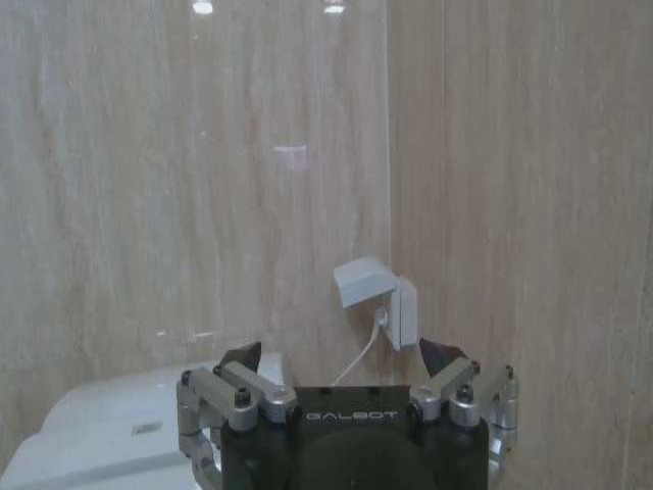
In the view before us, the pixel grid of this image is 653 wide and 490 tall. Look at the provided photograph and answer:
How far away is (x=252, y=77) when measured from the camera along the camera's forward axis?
682 millimetres

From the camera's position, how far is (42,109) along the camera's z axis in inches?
25.06

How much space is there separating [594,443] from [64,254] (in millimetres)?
875

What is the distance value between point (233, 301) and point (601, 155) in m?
0.657

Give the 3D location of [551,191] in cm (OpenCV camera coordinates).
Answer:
(21.6, -4.4, 31.7)

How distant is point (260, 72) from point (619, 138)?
1.988 ft

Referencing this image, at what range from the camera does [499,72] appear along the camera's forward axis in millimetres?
380

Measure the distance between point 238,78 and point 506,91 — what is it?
0.513m

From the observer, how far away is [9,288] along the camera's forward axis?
0.666m

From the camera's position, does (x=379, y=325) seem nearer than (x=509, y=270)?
No

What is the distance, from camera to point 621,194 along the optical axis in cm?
25.2

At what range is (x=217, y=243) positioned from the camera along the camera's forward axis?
0.715 m

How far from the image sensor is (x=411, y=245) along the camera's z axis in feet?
2.145

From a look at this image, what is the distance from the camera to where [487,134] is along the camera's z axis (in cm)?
40.8

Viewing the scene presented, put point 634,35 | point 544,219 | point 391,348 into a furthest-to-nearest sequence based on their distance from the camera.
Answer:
point 391,348
point 544,219
point 634,35

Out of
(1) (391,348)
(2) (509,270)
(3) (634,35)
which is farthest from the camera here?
(1) (391,348)

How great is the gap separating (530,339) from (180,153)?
65.7cm

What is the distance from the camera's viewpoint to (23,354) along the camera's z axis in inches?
26.86

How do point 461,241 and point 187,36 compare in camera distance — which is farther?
point 187,36

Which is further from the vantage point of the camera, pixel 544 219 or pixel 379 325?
pixel 379 325

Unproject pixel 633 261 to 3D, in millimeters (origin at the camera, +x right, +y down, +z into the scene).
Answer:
(230, 6, 247)

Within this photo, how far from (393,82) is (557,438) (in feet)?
1.834

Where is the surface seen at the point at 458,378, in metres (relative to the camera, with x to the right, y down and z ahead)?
(0.060, 0.044, 0.151)
